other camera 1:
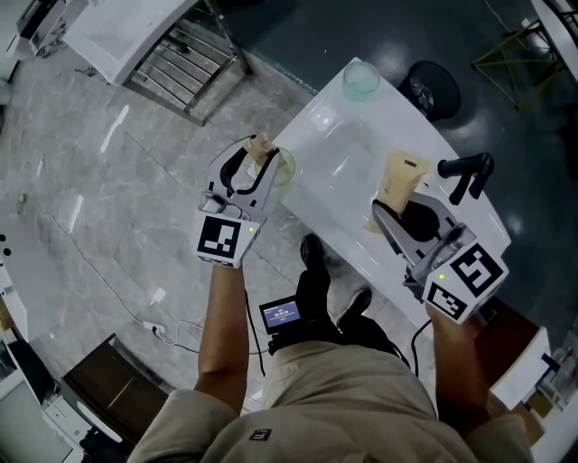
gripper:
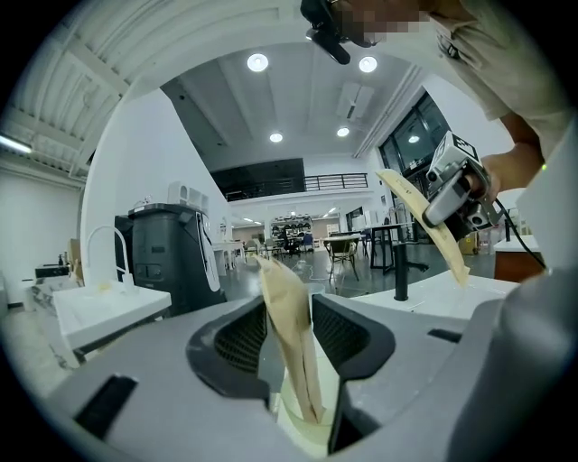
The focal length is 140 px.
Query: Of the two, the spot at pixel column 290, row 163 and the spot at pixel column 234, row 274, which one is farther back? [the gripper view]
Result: spot at pixel column 290, row 163
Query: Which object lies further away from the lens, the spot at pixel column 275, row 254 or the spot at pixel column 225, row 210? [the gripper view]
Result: spot at pixel column 275, row 254
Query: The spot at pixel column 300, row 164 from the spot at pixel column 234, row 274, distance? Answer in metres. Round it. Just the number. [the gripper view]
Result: 6.3
